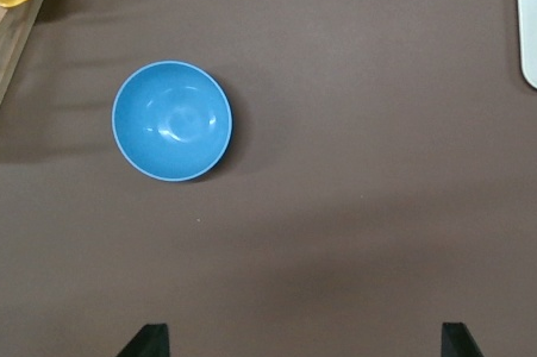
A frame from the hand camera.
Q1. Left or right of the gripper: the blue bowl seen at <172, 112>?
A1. left

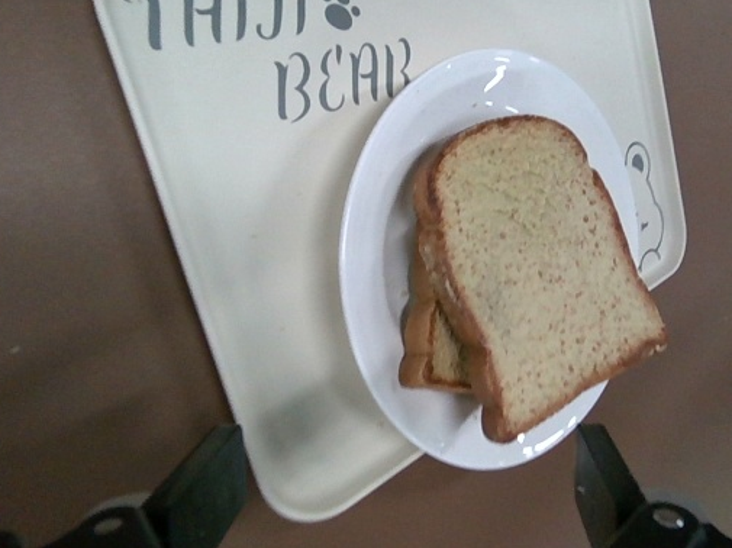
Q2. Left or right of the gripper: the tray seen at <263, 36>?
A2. left

